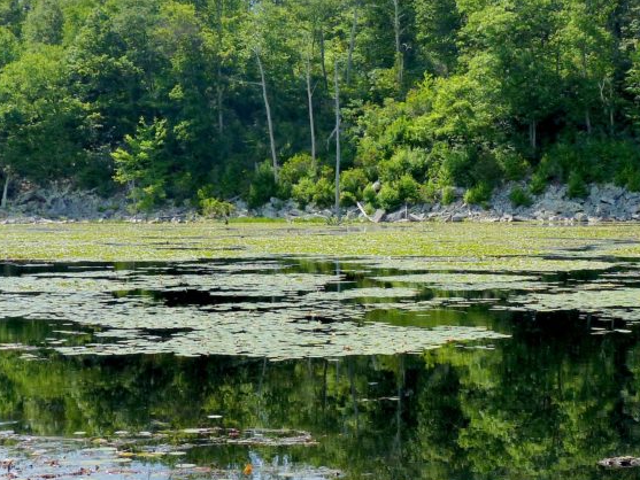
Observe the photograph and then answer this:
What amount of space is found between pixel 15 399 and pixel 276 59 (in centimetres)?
6607

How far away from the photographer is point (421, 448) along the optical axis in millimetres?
8787

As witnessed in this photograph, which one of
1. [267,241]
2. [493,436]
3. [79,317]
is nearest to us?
[493,436]

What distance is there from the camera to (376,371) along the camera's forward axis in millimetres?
12082

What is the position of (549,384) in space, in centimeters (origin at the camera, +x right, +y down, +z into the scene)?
(280, 176, 1126)

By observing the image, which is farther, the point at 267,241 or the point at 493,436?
the point at 267,241

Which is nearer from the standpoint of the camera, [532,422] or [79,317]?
[532,422]

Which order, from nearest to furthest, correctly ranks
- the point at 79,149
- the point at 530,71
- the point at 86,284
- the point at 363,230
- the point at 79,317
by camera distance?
the point at 79,317 < the point at 86,284 < the point at 363,230 < the point at 530,71 < the point at 79,149

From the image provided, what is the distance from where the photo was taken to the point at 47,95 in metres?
75.1

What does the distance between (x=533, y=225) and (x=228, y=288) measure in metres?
34.7

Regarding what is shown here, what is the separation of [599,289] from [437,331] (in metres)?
6.30

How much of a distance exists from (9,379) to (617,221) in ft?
153

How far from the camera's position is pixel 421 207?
62.9 meters

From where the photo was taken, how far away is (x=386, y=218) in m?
63.0

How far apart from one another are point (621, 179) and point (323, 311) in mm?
43632

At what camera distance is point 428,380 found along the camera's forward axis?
37.8ft

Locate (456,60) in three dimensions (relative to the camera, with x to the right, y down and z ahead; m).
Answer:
(10.83, -14.25, 72.58)

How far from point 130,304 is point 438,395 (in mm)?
9763

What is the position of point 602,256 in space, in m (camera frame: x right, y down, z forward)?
(8.90, 0.52, 28.93)

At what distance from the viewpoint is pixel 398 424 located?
31.6 feet

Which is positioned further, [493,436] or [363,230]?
[363,230]

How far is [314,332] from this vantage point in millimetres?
14719

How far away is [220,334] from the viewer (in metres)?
14.8
